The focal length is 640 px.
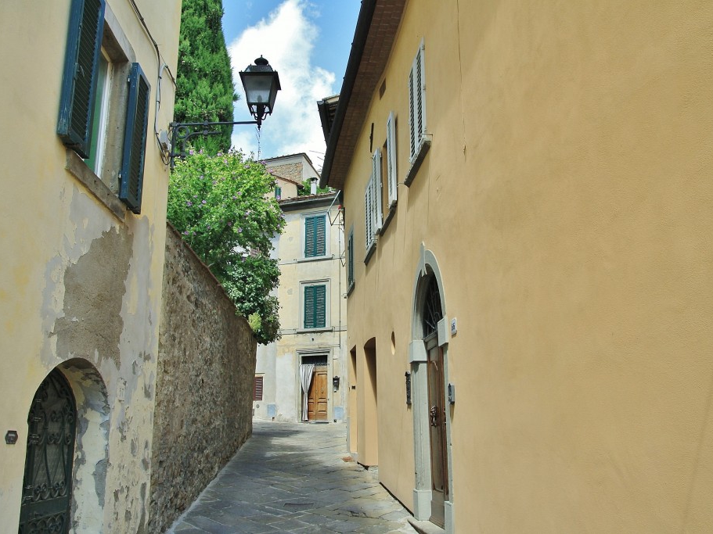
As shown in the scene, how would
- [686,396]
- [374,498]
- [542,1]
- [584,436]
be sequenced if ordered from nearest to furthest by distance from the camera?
[686,396], [584,436], [542,1], [374,498]

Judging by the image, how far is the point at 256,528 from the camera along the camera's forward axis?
260 inches

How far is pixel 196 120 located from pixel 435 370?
19.9m

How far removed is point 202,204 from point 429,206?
8.35m

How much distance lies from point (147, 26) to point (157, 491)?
14.3 ft

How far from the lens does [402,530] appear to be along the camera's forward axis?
6.51 m

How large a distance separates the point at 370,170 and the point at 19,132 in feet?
24.3

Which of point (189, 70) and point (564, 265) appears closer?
point (564, 265)

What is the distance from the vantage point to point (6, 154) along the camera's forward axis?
3278 mm

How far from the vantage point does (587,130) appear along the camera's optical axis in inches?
125

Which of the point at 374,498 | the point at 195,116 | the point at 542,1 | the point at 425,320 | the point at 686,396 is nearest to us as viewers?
the point at 686,396

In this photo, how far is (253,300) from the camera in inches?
624

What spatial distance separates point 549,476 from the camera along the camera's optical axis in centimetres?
354

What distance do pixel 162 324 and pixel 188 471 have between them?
2.27 m

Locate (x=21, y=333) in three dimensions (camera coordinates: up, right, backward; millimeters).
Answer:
(-359, -1807, -3448)

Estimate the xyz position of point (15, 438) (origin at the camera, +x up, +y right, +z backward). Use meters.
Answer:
(-0.90, -1.80, -3.37)

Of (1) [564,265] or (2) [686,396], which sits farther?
(1) [564,265]

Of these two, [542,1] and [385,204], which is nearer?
[542,1]

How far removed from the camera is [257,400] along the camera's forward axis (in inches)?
1058

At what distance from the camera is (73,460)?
459 centimetres

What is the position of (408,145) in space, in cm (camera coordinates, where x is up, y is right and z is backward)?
(143, 61, -750)

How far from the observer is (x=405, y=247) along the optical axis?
7.72m

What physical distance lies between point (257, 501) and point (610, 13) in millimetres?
7038
